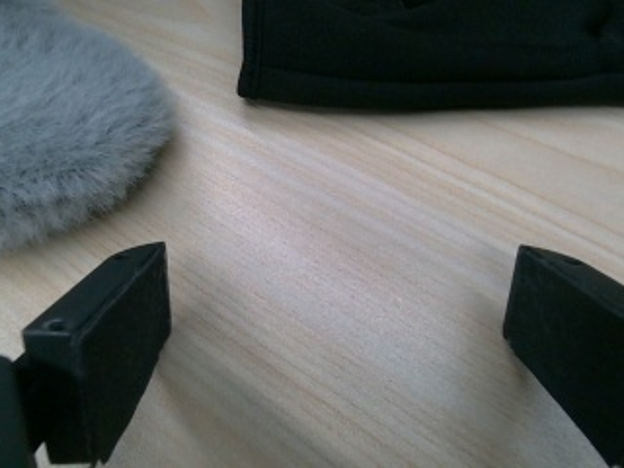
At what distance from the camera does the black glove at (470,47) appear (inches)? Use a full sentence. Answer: The camera is separated from the black glove at (470,47) by 5.2 inches.
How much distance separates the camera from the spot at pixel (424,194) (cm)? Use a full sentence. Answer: The spot at pixel (424,194) is at a depth of 12.4 centimeters.
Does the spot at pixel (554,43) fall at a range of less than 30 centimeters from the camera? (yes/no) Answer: Yes
